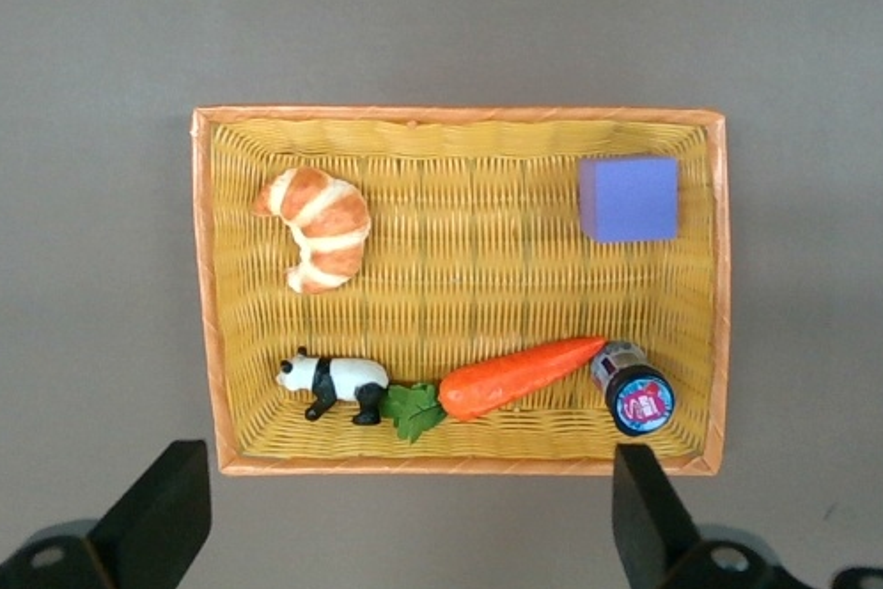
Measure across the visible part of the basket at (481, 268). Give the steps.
True span: about 39.2 cm
Edges: (201, 290), (727, 290)
Span in pixels = 727 - 201 = 526 px
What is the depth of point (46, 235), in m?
0.57
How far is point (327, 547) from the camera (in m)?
0.61
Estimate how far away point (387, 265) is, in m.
0.57
